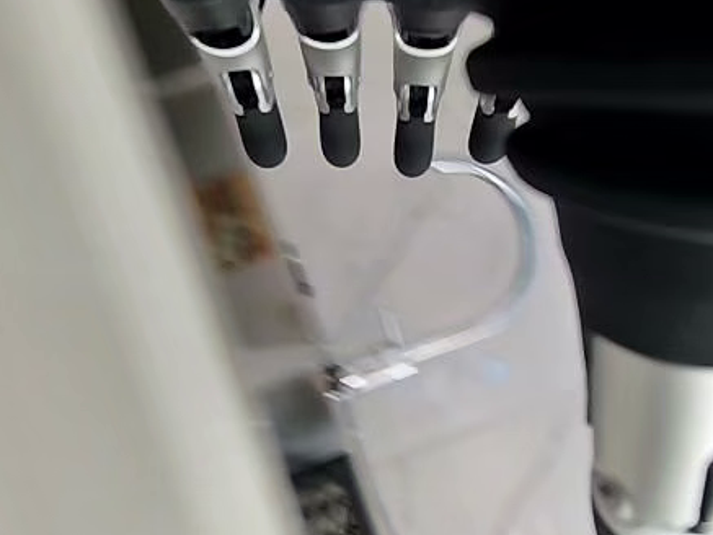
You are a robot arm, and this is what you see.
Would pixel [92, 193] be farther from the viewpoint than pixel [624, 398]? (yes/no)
Yes.

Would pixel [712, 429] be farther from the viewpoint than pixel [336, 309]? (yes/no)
No.

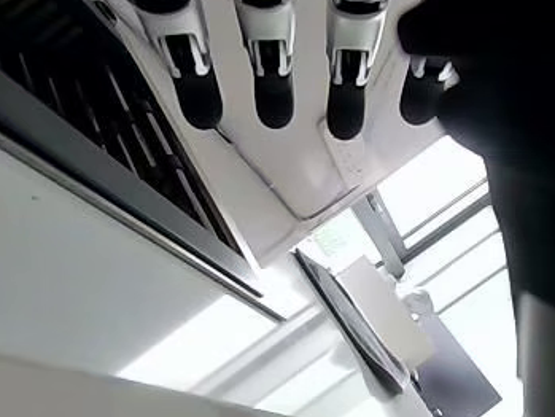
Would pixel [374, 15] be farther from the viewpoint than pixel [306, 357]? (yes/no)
No.

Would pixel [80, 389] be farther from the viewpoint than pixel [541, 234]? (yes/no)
Yes.

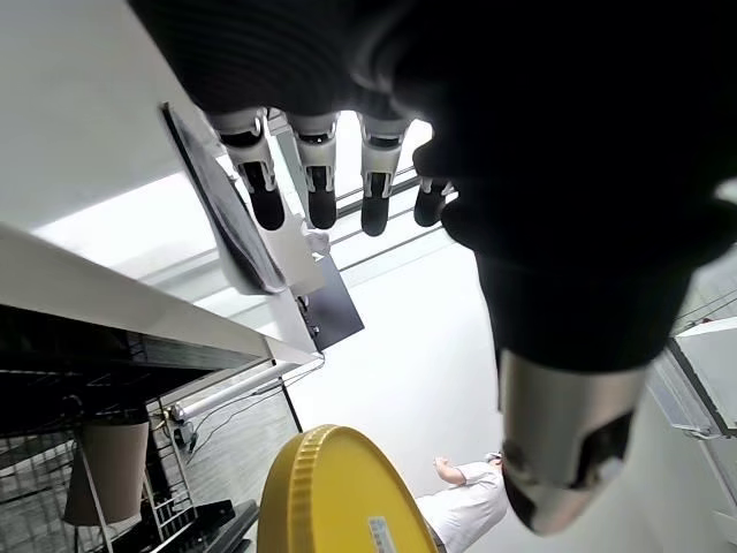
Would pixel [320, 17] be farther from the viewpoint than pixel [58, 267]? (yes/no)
No.

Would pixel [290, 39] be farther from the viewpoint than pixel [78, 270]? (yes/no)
No.

